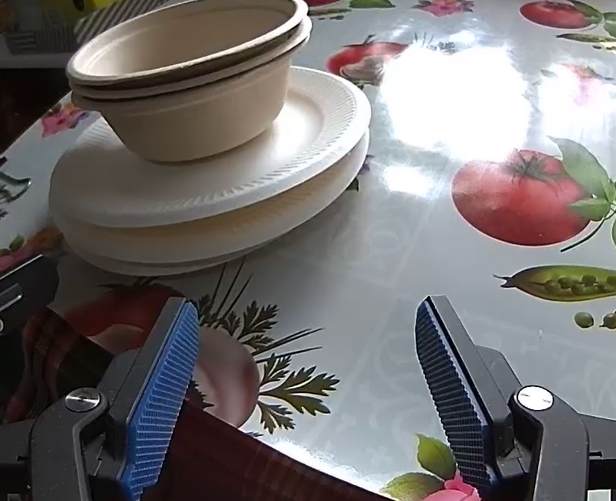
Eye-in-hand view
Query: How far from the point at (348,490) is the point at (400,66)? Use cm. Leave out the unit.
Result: 27.1
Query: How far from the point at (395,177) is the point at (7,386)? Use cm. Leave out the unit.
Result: 23.0
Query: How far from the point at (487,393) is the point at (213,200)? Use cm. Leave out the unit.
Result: 13.0
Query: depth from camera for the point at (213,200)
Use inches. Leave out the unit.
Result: 7.1
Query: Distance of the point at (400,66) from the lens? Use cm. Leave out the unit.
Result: 30.4
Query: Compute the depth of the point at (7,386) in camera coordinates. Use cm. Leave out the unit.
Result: 20.4
